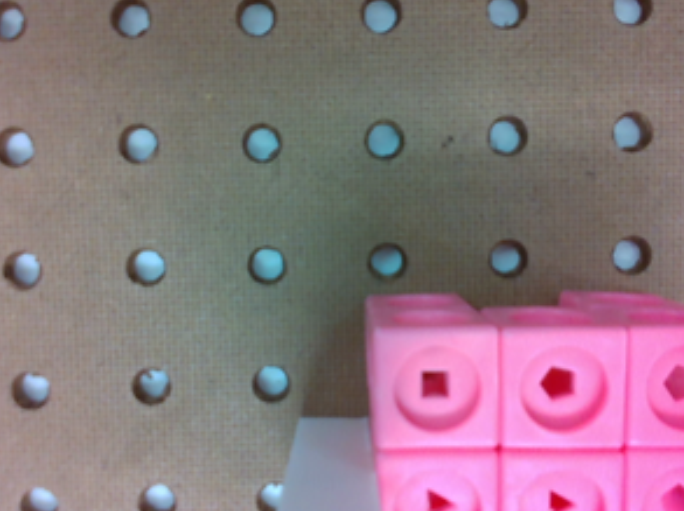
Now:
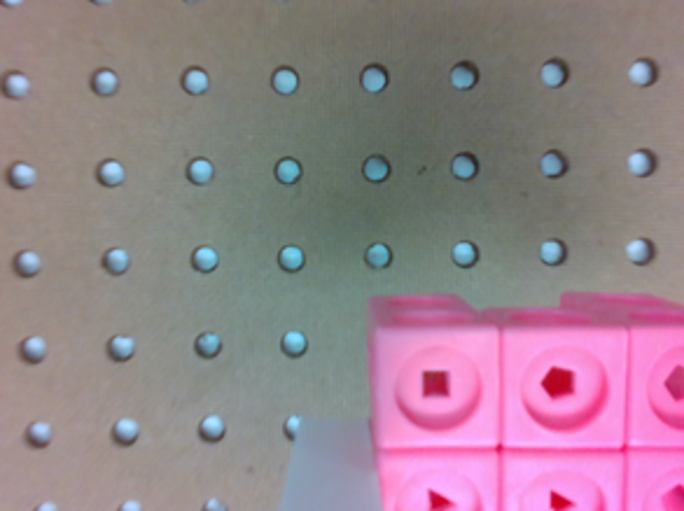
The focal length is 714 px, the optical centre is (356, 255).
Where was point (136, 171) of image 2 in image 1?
[50, 144]
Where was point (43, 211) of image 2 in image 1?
out of view
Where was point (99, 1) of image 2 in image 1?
out of view
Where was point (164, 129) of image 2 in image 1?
[88, 85]
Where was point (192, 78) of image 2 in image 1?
[127, 14]
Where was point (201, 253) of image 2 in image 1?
[142, 257]
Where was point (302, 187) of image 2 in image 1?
[281, 166]
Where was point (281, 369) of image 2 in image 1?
[253, 418]
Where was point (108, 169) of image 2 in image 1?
[12, 142]
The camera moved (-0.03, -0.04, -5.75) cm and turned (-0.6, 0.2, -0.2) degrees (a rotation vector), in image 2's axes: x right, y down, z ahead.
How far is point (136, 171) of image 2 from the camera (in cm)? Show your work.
In image 1: (50, 144)
Lens distortion: small
Corrected for the turn = (50, 144) rotated by (0.6, -0.2, 0.2) degrees = (47, 135)
Parallax in x = 47 - 136 = -89 px
Pixels from centre = 47 - 356 = -309 px
Depth = (focal length * move right - pixels from centre * move ahead) / parallax = (714 * (-0.03) - (-309) * (-5.75)) / (-89) = (-21.42 - 1776.75) / (-89) = -1798.17 / (-89) = 20.2 cm
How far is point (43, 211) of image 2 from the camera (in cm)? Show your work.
In image 1: out of view, so can't triangulate
Depth by eye: about 20.6 cm
